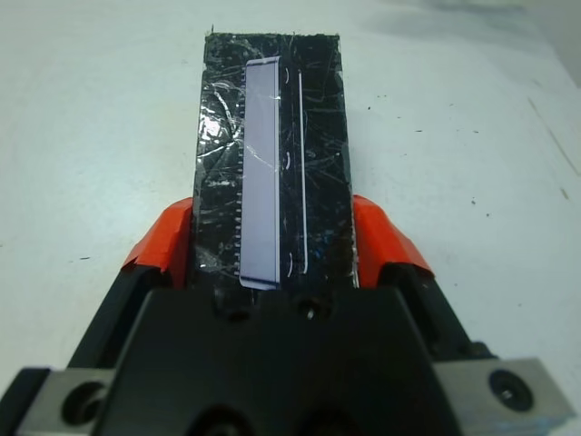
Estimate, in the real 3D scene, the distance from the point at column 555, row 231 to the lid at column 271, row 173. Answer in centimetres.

15.4 centimetres

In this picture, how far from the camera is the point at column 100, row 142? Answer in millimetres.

149 millimetres

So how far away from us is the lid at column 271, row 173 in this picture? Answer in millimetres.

109 millimetres

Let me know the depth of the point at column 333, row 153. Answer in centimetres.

11.1 centimetres

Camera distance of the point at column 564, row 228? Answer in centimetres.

14.1 centimetres

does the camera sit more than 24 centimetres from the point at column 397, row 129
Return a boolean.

false

